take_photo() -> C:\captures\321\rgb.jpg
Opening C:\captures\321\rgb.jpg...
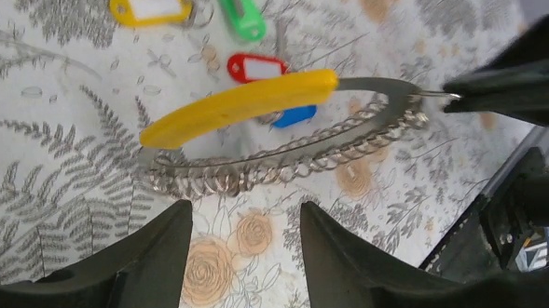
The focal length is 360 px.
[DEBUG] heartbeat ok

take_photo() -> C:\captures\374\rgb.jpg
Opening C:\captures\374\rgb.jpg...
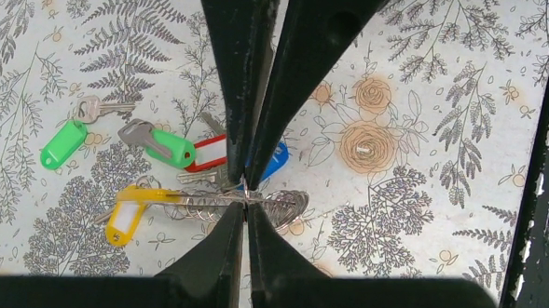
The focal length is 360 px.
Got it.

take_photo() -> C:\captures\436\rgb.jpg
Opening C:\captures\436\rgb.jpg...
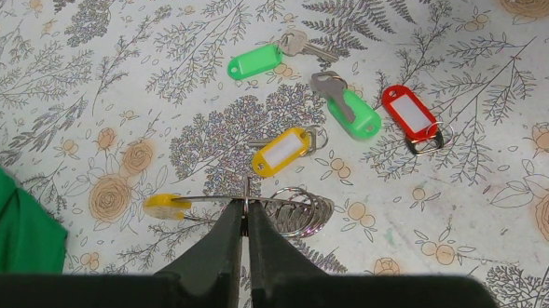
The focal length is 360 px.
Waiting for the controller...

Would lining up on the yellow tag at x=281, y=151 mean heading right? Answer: Yes.
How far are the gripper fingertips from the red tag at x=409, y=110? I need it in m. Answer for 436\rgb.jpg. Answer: 0.171 m.
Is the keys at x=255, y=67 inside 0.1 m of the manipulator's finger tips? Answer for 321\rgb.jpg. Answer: No.
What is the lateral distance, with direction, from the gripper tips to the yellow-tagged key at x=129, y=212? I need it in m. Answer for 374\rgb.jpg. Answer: Left by 0.091 m.
